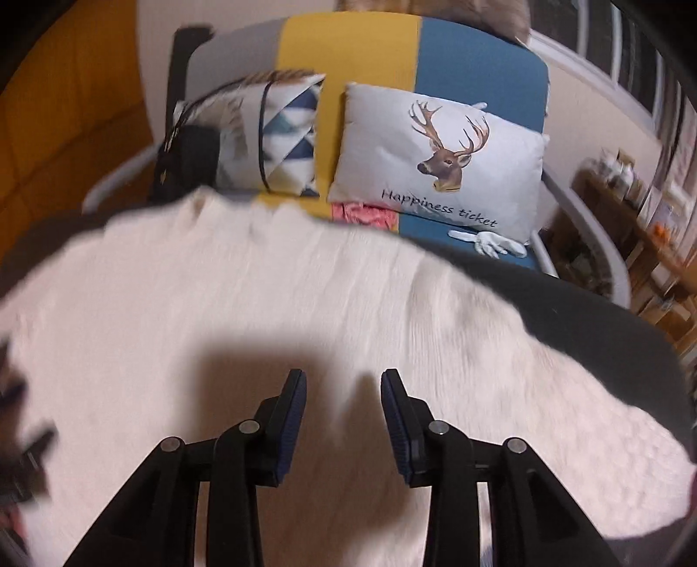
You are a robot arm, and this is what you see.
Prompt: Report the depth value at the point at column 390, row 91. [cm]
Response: Roughly 46cm from the viewpoint.

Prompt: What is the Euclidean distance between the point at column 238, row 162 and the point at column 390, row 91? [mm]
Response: I get 406mm.

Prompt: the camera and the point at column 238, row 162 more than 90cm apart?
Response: No.

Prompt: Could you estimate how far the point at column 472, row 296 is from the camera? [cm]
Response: Roughly 16cm from the viewpoint.

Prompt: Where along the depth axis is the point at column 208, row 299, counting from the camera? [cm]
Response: Somewhere near 16cm.

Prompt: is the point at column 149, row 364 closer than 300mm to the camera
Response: Yes.

